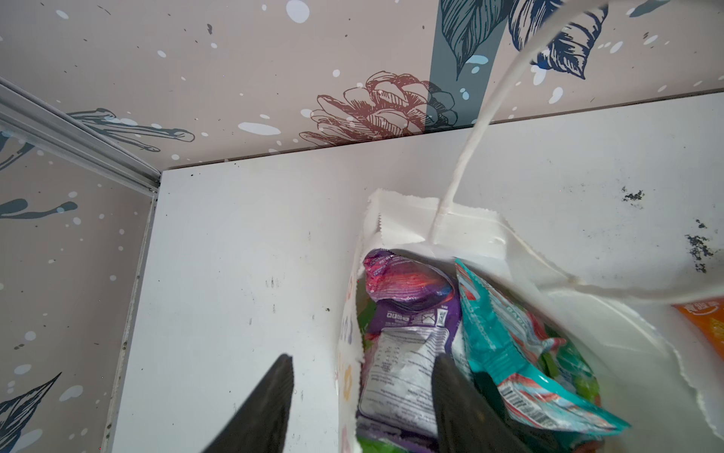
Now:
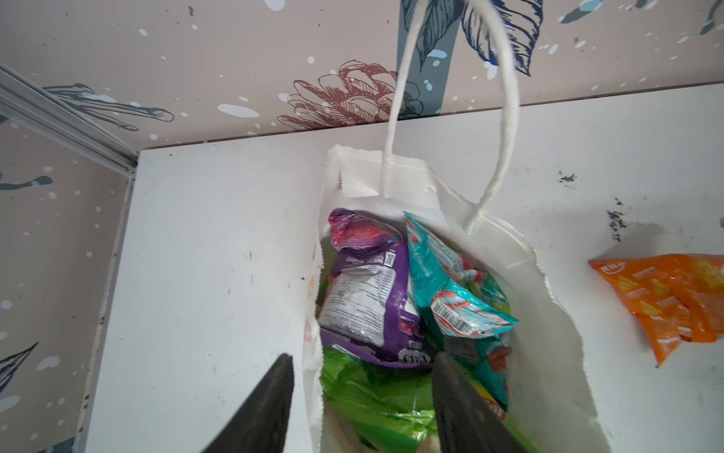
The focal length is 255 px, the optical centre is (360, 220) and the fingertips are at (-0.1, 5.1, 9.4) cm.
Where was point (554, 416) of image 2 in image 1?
out of view
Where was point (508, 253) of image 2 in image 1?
[615, 334]
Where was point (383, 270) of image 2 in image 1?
[434, 332]
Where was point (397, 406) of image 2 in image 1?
out of view
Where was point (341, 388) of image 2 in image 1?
out of view
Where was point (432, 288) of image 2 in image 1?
[502, 368]
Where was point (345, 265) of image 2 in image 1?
[386, 323]
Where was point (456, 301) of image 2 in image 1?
[539, 393]
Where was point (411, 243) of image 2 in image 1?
[465, 298]
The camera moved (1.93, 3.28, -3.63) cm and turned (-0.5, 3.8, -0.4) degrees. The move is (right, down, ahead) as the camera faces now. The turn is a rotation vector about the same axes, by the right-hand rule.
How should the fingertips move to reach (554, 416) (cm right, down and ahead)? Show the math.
Same point in image 1: out of view, so can't triangulate
Depth: about 16.3 cm
Right of the camera: about 12.4 cm
Down from the camera: about 11.7 cm
Offset = (right, down, depth) - fingertips = (12.4, 11.7, 16.3) - (-0.1, 5.1, 9.4) = (12.5, 6.6, 6.9) cm
Between the fingers? no
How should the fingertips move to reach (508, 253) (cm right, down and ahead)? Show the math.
Same point in image 1: (615, 334)
Lens distortion: small
Corrected for the turn = (615, 334) rotated by (0.5, -3.8, 0.4) degrees = (582, 326)
Parallax in x = 582 - 508 = 74 px
Pixels from centre = 582 - 360 = 222 px
Depth = (focal length * move right - pixels from centre * move ahead) / parallax = (255 * 1.93 - 222 * (-3.63)) / 74 = (492.15 - (-805.86)) / 74 = 1298.01 / 74 = 17.5 cm
Right of the camera: about 10.1 cm
Down from the camera: about 2.1 cm
Offset = (right, down, depth) - fingertips = (10.1, 2.1, 17.5) - (-0.1, 5.1, 9.4) = (10.2, -3.0, 8.1) cm
Between the fingers? no
